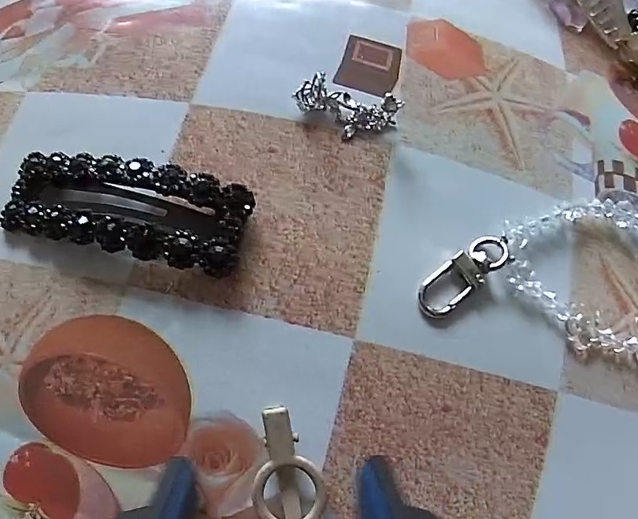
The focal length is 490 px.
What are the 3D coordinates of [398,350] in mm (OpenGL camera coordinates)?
(22, -25, -132)

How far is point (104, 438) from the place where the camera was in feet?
0.383

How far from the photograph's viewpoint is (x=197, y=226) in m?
0.131

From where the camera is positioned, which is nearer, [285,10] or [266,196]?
[266,196]

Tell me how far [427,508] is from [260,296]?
0.247 feet

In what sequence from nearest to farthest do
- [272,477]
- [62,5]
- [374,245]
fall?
1. [272,477]
2. [374,245]
3. [62,5]

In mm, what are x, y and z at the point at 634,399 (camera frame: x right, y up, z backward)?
(108, -41, -134)

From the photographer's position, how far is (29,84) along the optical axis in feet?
0.499

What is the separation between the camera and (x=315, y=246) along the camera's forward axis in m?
0.139

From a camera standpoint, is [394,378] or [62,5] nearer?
[394,378]

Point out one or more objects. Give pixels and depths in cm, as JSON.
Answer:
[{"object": "beige hair clip", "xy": [296, 514], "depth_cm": 11.4}]

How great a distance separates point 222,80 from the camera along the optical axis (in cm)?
15.5

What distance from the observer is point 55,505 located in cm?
10.9

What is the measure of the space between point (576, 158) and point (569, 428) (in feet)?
0.311

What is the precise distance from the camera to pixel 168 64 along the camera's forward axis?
0.514 ft

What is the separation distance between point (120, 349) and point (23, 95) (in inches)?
4.24

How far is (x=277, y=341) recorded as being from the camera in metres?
0.130

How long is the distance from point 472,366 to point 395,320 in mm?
26
